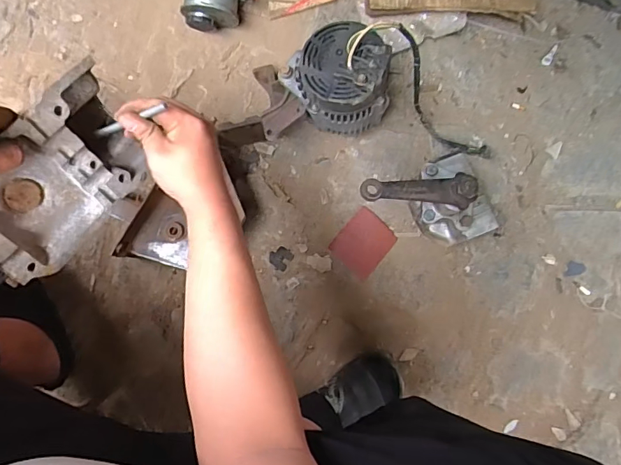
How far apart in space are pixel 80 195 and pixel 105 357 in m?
0.323

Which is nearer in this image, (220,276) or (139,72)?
(220,276)

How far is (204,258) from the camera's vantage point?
0.449 metres

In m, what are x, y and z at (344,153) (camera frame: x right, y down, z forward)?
(0.060, -0.138, 0.780)

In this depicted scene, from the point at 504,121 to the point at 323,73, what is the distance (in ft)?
1.241

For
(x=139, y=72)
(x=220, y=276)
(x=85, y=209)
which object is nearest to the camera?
(x=220, y=276)

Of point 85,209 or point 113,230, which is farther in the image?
point 113,230

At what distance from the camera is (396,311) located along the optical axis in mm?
773

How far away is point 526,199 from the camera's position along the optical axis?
2.672 feet

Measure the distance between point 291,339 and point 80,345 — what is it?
33.6cm

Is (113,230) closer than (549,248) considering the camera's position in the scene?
Yes

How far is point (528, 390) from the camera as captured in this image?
2.505 ft

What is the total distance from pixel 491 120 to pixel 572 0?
27.5 centimetres

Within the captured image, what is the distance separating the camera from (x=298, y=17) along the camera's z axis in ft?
2.561

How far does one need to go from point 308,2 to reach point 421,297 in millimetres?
548

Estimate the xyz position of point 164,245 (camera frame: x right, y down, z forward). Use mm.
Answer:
(-217, 20, 666)

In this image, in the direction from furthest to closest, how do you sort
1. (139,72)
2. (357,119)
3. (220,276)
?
(139,72), (357,119), (220,276)

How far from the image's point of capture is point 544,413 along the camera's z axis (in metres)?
0.756

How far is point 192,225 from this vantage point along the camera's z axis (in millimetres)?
463

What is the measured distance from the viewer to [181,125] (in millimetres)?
450

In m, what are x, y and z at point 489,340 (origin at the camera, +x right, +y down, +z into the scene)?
(0.312, 0.188, 0.778)

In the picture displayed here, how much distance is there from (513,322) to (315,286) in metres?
0.358

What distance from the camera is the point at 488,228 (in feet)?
2.253
